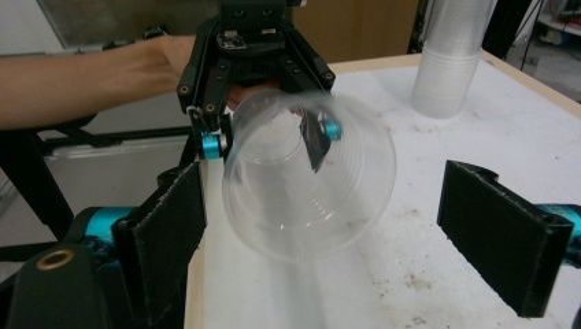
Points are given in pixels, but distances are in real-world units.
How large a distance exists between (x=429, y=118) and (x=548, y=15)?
2.659 metres

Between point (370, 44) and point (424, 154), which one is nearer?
point (424, 154)

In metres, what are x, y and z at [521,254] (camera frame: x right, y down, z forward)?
(0.053, 0.021, 0.068)

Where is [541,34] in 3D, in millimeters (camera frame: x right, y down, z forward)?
(1911, -980, 2247)

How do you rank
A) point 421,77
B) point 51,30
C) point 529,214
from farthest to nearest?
point 51,30 → point 421,77 → point 529,214

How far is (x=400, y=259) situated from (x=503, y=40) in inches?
52.57

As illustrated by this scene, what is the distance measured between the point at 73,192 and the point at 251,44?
59.12 inches

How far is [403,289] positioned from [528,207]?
0.201 metres

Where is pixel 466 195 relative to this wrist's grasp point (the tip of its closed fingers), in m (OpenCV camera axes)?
(0.043, 0.003, -0.026)

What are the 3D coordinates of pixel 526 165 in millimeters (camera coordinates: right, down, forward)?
(273, 1, 341)

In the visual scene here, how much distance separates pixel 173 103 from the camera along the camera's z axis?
1.912 m

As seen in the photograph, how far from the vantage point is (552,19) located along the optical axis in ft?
7.040

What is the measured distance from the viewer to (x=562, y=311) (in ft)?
0.735

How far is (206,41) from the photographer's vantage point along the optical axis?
21.2 centimetres

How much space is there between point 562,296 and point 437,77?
0.873ft

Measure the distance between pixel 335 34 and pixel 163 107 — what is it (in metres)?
1.141

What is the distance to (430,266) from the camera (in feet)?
0.838

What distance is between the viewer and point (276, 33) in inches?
8.87

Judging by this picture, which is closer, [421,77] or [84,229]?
[84,229]

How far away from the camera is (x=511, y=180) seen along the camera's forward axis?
0.325 metres

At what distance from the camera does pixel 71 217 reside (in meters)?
0.567

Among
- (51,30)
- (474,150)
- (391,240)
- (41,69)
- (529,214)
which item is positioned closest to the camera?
(529,214)

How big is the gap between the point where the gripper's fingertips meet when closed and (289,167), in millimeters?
83

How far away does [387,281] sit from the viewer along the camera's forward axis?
24.7 cm

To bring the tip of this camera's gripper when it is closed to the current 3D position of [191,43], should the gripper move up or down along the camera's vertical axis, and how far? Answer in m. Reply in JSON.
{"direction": "up", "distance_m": 0.127}

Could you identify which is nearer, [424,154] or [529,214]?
[529,214]

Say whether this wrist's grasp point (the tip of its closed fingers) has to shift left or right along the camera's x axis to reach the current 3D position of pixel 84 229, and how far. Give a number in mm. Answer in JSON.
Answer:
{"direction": "left", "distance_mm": 58}
